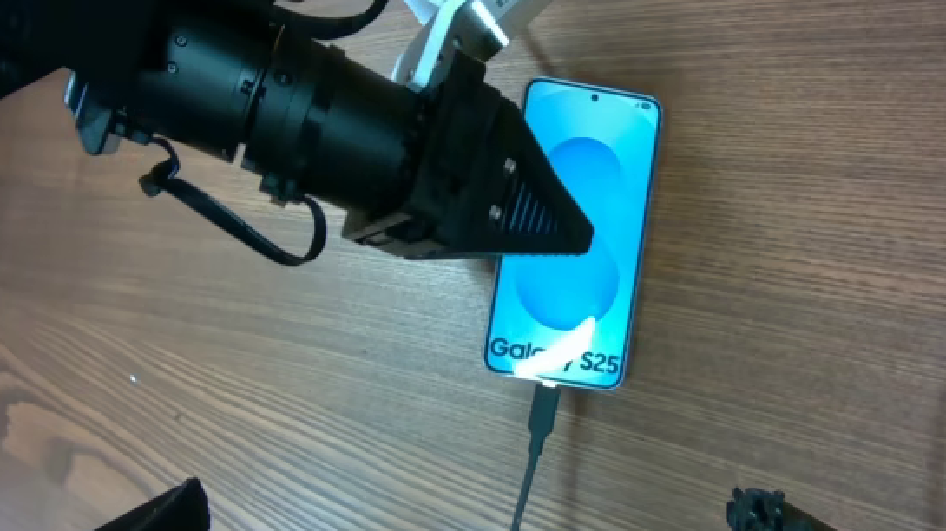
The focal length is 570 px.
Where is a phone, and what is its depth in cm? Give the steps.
Position in the image: (564, 299)
Endpoints: (552, 380), (598, 87)
Size in the image = √((598 - 552)² + (380 - 87)²) = 297 px
Actual size ≈ 14.9 cm
Depth = focal length · actual size / size in the image = 570 · 14.9 / 297 = 28.6 cm
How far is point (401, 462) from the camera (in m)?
0.337
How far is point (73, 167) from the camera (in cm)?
54.5
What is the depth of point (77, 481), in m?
0.493
